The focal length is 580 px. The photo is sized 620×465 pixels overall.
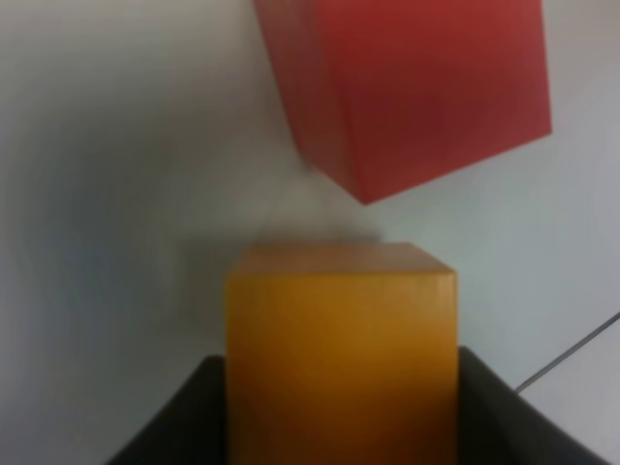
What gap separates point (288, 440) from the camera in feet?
0.34

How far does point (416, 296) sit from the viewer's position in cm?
10.2

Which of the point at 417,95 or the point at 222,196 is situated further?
the point at 222,196

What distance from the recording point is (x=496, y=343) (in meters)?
0.19

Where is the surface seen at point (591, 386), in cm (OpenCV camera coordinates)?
(10.3, 5.4, 21.4)

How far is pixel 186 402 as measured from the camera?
0.315 ft

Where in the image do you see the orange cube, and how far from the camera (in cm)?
(341, 349), 10.3 cm

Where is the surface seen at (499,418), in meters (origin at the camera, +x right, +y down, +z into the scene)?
(0.029, 0.028, 0.089)

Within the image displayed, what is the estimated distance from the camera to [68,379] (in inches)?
5.42

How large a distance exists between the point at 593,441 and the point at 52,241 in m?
0.21

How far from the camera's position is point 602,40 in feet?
0.52

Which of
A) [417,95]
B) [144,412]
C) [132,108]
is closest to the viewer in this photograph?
[417,95]

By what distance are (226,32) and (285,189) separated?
0.04 meters

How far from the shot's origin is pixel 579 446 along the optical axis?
82 mm

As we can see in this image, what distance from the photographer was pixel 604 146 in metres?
0.17

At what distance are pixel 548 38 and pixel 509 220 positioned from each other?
50 mm

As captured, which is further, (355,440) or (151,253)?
(151,253)

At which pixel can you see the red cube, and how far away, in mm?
(417,87), 99 mm
